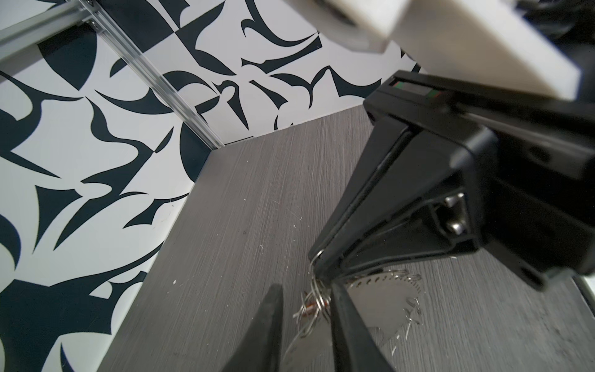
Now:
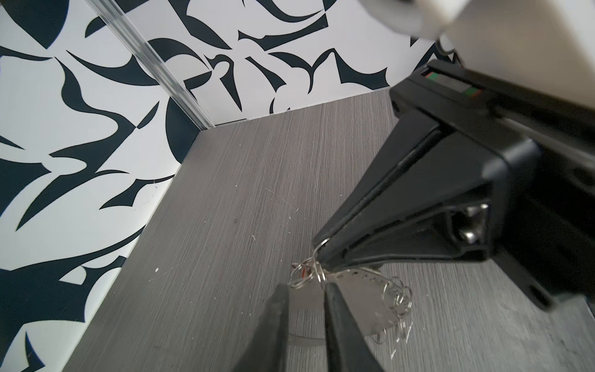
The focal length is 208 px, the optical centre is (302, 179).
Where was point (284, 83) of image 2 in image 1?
[285, 101]
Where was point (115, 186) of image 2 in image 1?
[136, 206]
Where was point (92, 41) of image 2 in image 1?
[115, 80]
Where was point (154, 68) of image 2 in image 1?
[169, 97]
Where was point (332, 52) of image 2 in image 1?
[328, 69]
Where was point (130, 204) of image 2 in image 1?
[150, 222]
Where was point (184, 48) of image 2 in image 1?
[194, 77]
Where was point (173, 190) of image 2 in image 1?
[187, 207]
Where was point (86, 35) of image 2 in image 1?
[111, 75]
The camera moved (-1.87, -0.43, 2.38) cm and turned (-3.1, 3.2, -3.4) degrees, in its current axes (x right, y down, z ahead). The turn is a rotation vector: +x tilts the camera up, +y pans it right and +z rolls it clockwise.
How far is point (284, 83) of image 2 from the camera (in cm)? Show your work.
Same point in image 1: (285, 101)
Lens distortion: small, but non-square pixels can throw off triangulation
Estimated depth ≈ 59.6 cm
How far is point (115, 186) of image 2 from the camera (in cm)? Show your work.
Same point in image 1: (136, 206)
Lens distortion: small
With the camera's turn undone = (136, 206) rotated by (3.1, -3.2, 3.4) degrees = (116, 185)
Shift in x = 116 − 115 = 1 px, too small to triangulate
Estimated depth ≈ 47.9 cm
